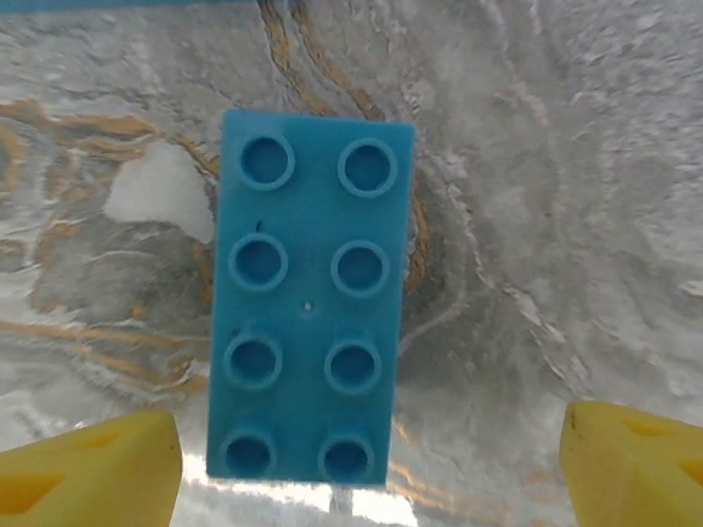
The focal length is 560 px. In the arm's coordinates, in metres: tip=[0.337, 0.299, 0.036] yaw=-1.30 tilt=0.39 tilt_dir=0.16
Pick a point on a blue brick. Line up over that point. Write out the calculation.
Blue brick: at (312, 300)
Where the gripper would land: (370, 432)
Offset right in the image ~ -0.009 m
Offset up in the image ~ 0.023 m
Image right, in the arm's axes = (cos(yaw), sin(yaw)) = (cos(-1.30), sin(-1.30)) = (0.267, -0.964)
Image up, in the arm's axes = (-sin(yaw), cos(yaw)) = (0.964, 0.267)
Move = offset right * image right + offset up * image up = -0.009 * (0.267, -0.964) + 0.023 * (0.964, 0.267) = (0.020, 0.015) m
Goal = tip + move = (0.337, 0.299) + (0.020, 0.015) = (0.357, 0.314) m
Distance to move = sqrt(0.020**2 + 0.015**2) = 0.025 m
Lined up before the move (within 0.02 m)? 0.025 >= 0.02, so no
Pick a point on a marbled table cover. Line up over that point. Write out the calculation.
Marbled table cover: at (649, 135)
Where the gripper would land: (370, 432)
Offset right in the image ~ 0.060 m
Offset up in the image ~ 0.050 m
Image right, in the arm's axes = (cos(yaw), sin(yaw)) = (cos(-1.30), sin(-1.30)) = (0.267, -0.964)
Image up, in the arm's axes = (-sin(yaw), cos(yaw)) = (0.964, 0.267)
Move = offset right * image right + offset up * image up = 0.060 * (0.267, -0.964) + 0.050 * (0.964, 0.267) = (0.064, -0.044) m
Goal = tip + move = (0.337, 0.299) + (0.064, -0.044) = (0.401, 0.255) m
Distance to move = sqrt(0.064**2 + (-0.044)**2) = 0.078 m
Lined up before the move (within 0.02 m)? 0.078 >= 0.02, so no
